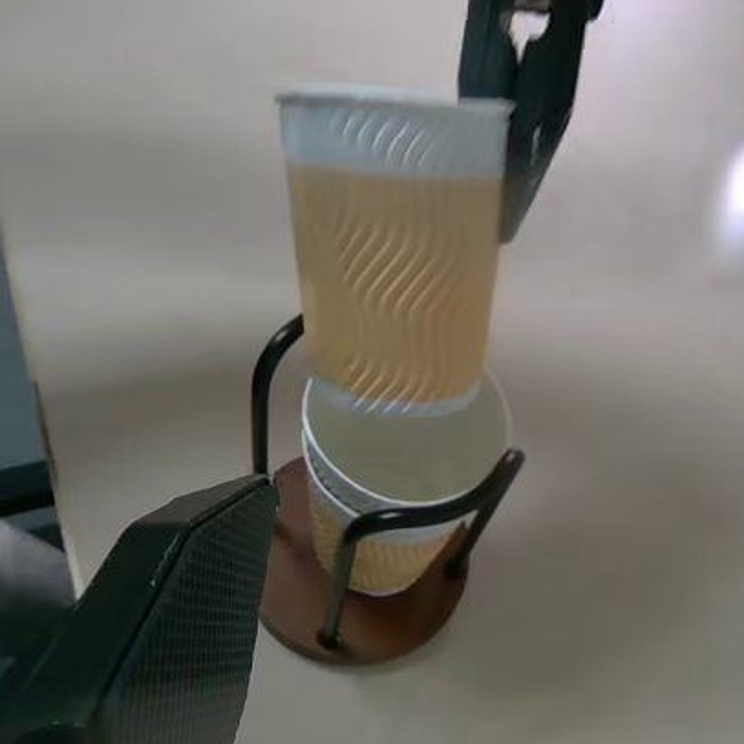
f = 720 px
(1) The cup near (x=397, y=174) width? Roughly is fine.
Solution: 5 cm
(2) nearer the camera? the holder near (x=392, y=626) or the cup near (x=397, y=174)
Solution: The cup
